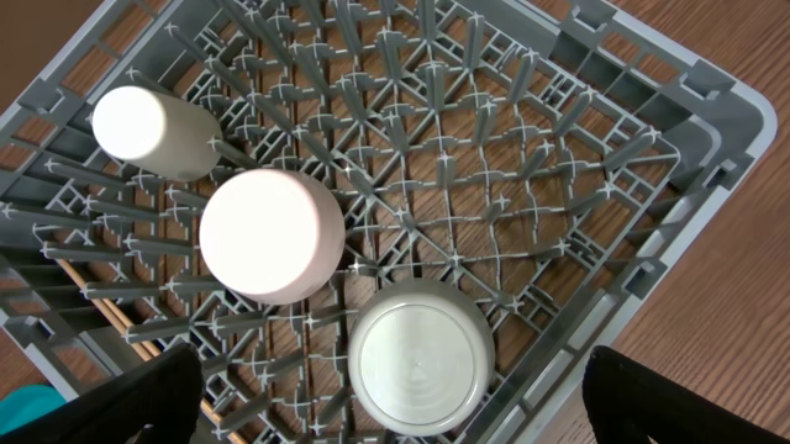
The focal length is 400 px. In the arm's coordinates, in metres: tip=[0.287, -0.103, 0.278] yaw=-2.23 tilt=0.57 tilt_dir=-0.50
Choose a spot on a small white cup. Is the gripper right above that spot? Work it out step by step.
Small white cup: at (154, 130)
Where the gripper would land: (418, 306)
Gap right in the image ≈ -0.200 m
Gap up in the image ≈ 0.128 m
Image right, in the arm's axes = (cos(yaw), sin(yaw)) = (cos(-2.23), sin(-2.23)) = (-0.612, -0.790)
Image up, in the arm's axes = (-sin(yaw), cos(yaw)) = (0.790, -0.612)
Move = gap right × image right + gap up × image up = -0.200 × (-0.612, -0.790) + 0.128 × (0.790, -0.612) = (0.224, 0.080) m
Goal = tip + move = (0.287, -0.103) + (0.224, 0.080) = (0.511, -0.023) m
Distance to move = √(0.224² + 0.080²) = 0.238 m
Lined up (within 0.02 m)? 0.238 ≥ 0.02, so no
